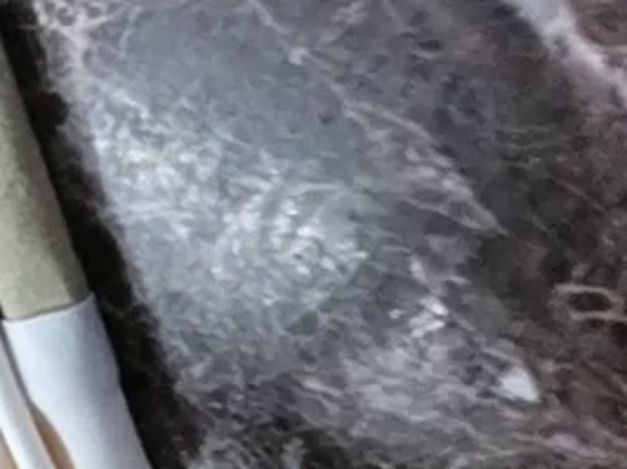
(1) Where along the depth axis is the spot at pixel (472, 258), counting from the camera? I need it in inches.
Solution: 3.0 inches
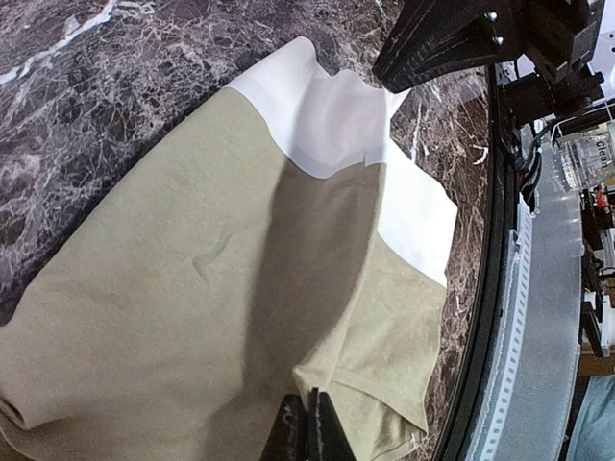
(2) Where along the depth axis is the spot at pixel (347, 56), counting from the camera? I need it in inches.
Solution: 8.4 inches
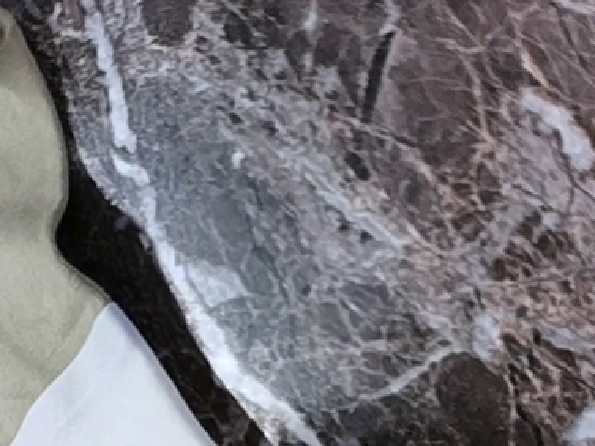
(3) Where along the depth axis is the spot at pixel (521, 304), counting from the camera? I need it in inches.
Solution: 3.2 inches
